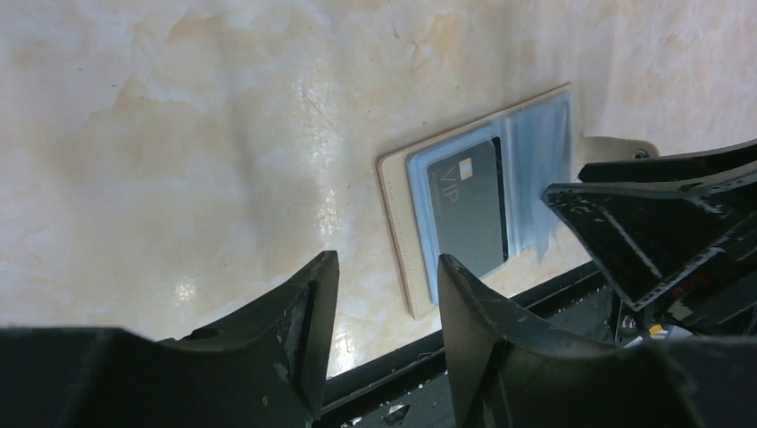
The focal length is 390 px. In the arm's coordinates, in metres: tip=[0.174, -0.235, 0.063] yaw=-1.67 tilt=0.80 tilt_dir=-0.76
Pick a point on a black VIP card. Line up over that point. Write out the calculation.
Black VIP card: pixel (463, 176)
Where the gripper would land: (330, 230)
Offset right in the image ~ 0.077 m
Offset up in the image ~ 0.022 m
Image right, in the arm's axes = (cos(yaw), sin(yaw)) = (cos(-1.67), sin(-1.67)) = (-0.099, -0.995)
Image up, in the arm's axes = (-sin(yaw), cos(yaw)) = (0.995, -0.099)
Move = offset right * image right + offset up * image up = 0.077 * (-0.099, -0.995) + 0.022 * (0.995, -0.099) = (0.014, -0.079) m
Goal = tip + move = (0.174, -0.235) + (0.014, -0.079) = (0.188, -0.314) m
Length of the move = sqrt(0.014**2 + (-0.079)**2) = 0.080 m
Lined up before the move (within 0.02 m)? 0.080 >= 0.02, so no
